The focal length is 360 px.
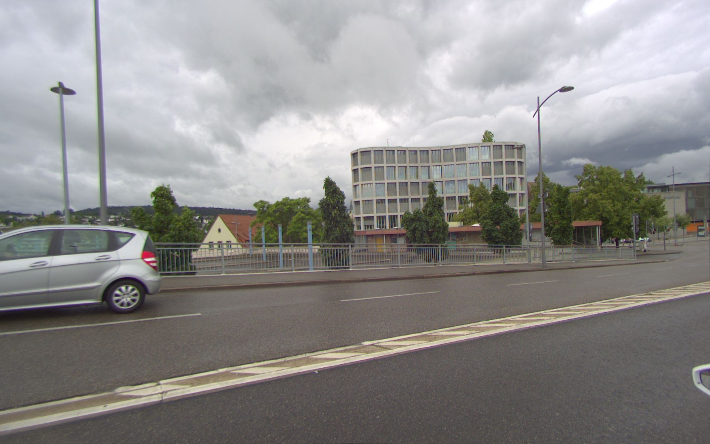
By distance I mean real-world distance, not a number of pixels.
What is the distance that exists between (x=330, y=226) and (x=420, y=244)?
14.2 feet

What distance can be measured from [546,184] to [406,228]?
46460mm

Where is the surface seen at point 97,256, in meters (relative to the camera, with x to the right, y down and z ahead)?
(-4.65, 0.54, 6.49)

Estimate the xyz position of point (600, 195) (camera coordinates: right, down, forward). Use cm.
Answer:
(3130, -359, 4691)

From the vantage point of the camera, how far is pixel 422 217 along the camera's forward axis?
18.3 meters

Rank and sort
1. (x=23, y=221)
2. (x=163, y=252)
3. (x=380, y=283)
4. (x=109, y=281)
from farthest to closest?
(x=23, y=221) > (x=380, y=283) > (x=163, y=252) > (x=109, y=281)

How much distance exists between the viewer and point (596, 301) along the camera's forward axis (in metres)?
7.57

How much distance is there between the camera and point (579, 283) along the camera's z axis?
11.0 metres

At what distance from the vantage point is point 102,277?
6521 millimetres

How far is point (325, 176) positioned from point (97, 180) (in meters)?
8.37

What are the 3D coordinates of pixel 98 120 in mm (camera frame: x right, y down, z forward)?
(-6411, -2489, 9009)

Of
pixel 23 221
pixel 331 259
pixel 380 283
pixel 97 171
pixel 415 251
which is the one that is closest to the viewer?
pixel 97 171

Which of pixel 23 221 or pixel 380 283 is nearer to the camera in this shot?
pixel 380 283

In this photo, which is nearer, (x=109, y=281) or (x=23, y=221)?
(x=109, y=281)

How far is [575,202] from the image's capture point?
51.2 m

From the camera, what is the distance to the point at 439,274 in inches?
544

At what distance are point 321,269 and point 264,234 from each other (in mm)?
46919

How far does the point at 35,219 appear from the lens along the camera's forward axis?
50.8m

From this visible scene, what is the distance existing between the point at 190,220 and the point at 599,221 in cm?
5157

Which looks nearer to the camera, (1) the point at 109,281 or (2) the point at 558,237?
(1) the point at 109,281

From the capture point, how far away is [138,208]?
11930 mm

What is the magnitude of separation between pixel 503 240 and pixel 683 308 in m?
15.0

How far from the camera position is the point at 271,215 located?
54.6m
